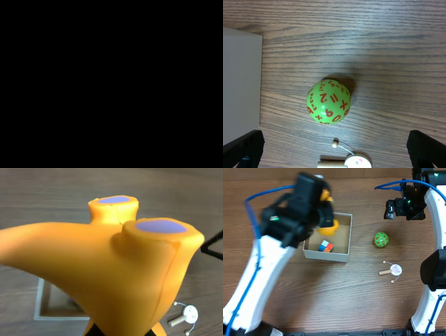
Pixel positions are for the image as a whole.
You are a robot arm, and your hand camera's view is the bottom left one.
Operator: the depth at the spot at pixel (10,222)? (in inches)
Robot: 15.8in
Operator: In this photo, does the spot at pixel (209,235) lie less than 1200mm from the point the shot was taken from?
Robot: yes
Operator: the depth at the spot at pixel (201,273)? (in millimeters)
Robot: 469mm
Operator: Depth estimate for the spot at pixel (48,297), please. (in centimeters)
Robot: 37.6cm
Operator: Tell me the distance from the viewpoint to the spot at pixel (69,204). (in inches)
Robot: 17.2in
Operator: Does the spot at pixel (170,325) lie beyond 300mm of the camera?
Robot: yes
